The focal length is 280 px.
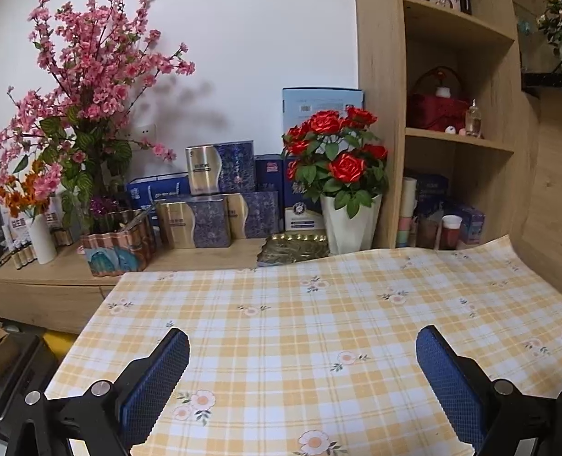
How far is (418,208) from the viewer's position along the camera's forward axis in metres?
0.985

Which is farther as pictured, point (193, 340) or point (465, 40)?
point (465, 40)

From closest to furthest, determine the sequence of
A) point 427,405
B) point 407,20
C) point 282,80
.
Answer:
point 427,405
point 407,20
point 282,80

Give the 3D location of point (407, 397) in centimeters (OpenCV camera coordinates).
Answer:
(18.2, 24.6, 32.8)

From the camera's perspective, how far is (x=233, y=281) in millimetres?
661

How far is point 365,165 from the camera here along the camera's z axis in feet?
2.282

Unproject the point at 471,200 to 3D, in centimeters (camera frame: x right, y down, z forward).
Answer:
(71.2, -11.6, 88.5)

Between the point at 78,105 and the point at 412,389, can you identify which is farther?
the point at 78,105

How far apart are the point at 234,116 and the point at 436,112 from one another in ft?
2.313

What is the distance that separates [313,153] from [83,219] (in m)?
0.870

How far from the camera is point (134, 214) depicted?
88.3 centimetres

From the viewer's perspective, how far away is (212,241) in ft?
2.975

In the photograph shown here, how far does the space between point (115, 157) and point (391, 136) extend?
93.6cm

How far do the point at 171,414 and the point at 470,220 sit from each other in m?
1.004

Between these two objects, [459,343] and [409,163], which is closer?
[459,343]

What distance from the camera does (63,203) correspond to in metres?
0.879

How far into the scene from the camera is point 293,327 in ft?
1.641

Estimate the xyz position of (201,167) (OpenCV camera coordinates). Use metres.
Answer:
(-0.252, -0.193, 0.852)

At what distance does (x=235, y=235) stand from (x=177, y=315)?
451mm

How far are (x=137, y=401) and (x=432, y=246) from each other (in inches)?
36.23

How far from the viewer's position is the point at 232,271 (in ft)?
2.303

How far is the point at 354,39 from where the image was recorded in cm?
86.0

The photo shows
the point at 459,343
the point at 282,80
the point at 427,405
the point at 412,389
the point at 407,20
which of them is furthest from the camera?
the point at 282,80
